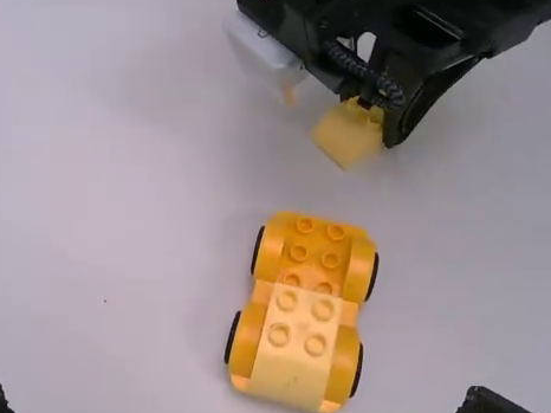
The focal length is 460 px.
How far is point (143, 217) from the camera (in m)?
0.268
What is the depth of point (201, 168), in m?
0.281
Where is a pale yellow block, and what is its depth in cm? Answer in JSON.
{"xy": [299, 330], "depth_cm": 19.7}
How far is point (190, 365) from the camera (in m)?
0.231
